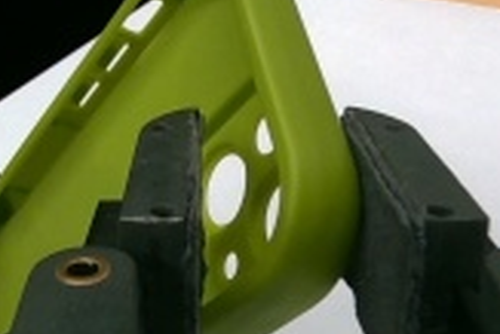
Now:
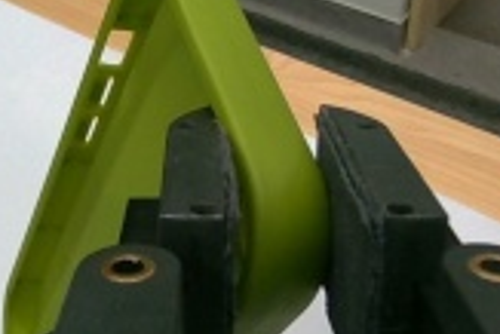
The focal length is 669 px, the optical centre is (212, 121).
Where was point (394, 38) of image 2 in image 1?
out of view
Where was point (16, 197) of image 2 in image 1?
hidden
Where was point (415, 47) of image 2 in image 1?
out of view
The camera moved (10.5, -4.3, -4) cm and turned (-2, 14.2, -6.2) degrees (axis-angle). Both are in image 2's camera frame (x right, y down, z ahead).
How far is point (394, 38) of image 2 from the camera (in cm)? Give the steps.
Match in image 1: out of view, so can't triangulate
Depth by eye ≈ 162.2 cm
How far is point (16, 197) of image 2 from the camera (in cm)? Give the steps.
Match in image 1: hidden, so can't triangulate
Depth by eye ≈ 41.1 cm
